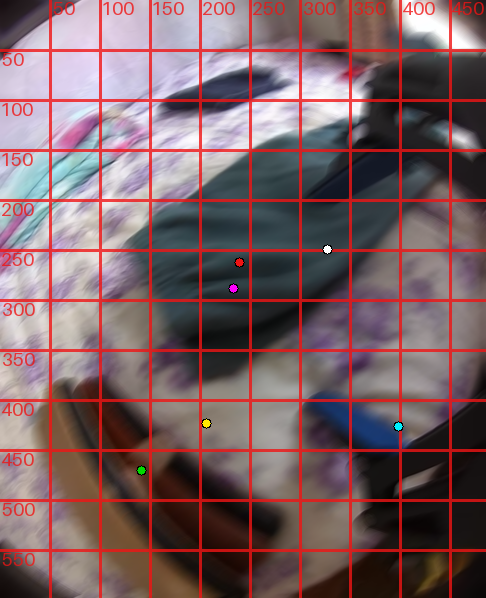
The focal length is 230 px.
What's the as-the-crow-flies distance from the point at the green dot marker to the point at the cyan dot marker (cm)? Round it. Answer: 13
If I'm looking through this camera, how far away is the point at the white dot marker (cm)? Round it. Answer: 13
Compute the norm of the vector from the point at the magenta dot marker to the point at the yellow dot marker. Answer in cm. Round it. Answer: 7
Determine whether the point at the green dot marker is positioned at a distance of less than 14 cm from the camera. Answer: yes
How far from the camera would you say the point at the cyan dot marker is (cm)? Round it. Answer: 8
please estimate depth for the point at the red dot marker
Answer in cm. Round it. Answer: 12
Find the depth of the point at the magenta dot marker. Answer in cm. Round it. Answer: 11
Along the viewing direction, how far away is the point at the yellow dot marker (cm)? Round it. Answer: 11
